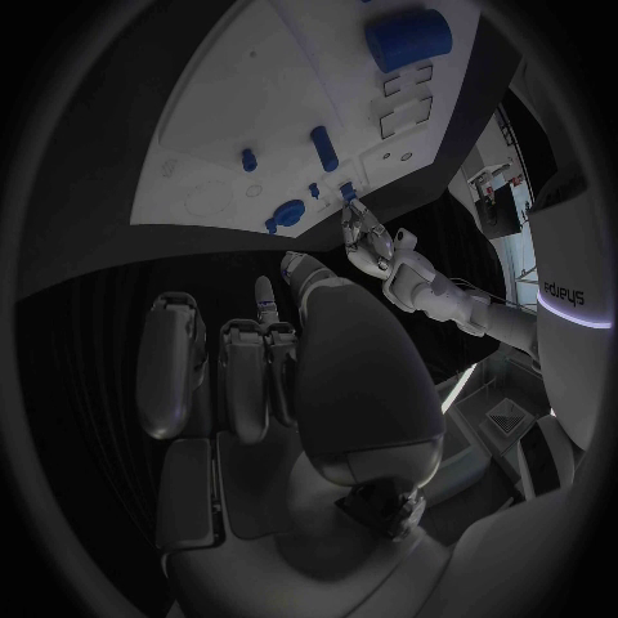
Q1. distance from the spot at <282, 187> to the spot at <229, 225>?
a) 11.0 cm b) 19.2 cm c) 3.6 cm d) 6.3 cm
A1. a

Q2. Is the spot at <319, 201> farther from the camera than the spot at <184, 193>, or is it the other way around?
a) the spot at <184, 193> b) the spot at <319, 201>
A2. b

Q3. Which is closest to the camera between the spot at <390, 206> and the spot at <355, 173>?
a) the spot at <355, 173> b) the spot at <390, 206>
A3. a

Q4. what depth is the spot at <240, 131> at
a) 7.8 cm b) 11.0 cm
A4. b

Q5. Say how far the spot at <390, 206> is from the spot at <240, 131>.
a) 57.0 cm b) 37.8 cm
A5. a

